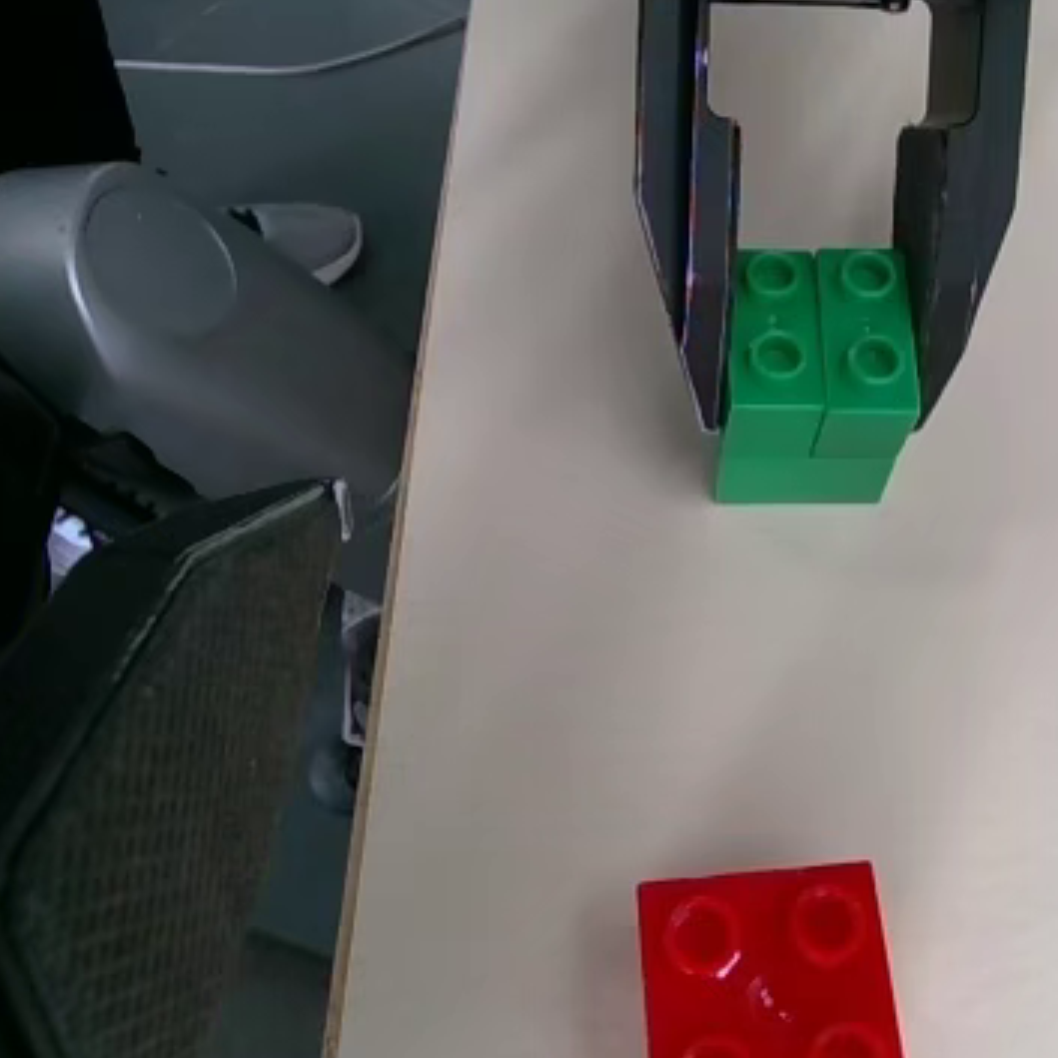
Sanity check: how long is the green cube near (870, 418) really, in cm?
approx. 3.6 cm
Find the true width of the green cube near (870, 418). (in cm)
approx. 1.5 cm
What's the depth to the green cube near (870, 418), in cm?
approx. 19.6 cm
distance from camera to the red cube near (765, 963), in cm?
approx. 14.3 cm
